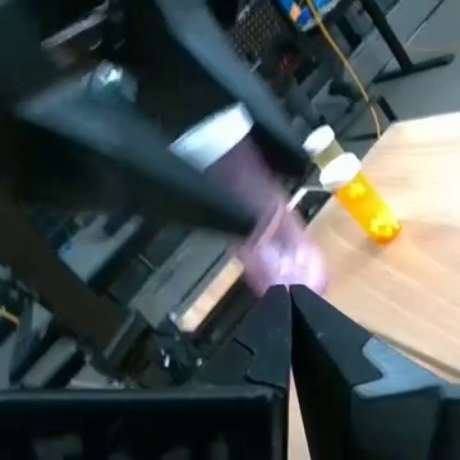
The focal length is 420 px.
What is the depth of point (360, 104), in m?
3.252
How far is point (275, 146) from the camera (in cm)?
13.6
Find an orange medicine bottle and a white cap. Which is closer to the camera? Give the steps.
Orange medicine bottle: pixel (343, 179), depth ≈ 26.1 cm
White cap: pixel (215, 134), depth ≈ 12.7 cm
Compare the depths: 12.7 < 26.1
Answer: white cap
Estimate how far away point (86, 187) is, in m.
0.122
